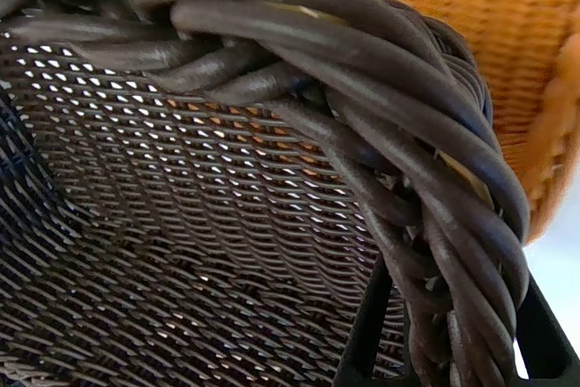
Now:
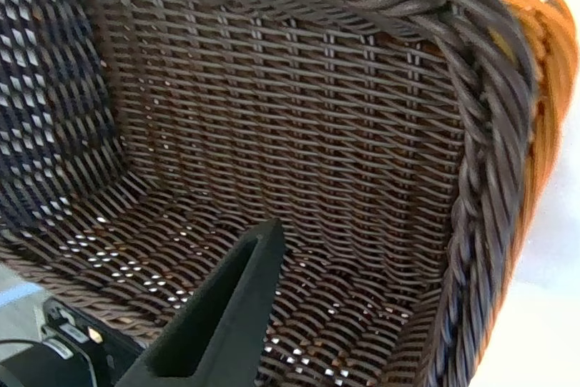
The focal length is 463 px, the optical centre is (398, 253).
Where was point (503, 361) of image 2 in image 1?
[555, 239]
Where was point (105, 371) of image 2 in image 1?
hidden
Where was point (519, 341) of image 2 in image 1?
[574, 218]
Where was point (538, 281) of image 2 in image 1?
out of view
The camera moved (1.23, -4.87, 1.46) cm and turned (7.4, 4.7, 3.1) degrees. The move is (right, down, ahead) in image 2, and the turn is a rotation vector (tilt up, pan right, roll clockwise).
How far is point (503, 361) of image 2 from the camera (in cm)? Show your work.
Same point in image 1: (555, 239)
Lens distortion: small
With the camera's turn undone = (555, 239) rotated by (-7.4, -4.7, -3.1) degrees = (515, 291)
Disparity in y = 291 - 361 = -70 px
Pixels from centre = 291 - 253 = 38 px
Depth = (focal length × move down - pixels from centre × move ahead) / disparity = (463 × (-4.87) - 38 × 1.46) / (-70) = (-2254.81 - 55.48) / (-70) = -2310.29 / (-70) = 33.0 cm
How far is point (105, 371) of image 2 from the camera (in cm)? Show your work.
Same point in image 1: hidden, so can't triangulate
Depth ≈ 54.4 cm
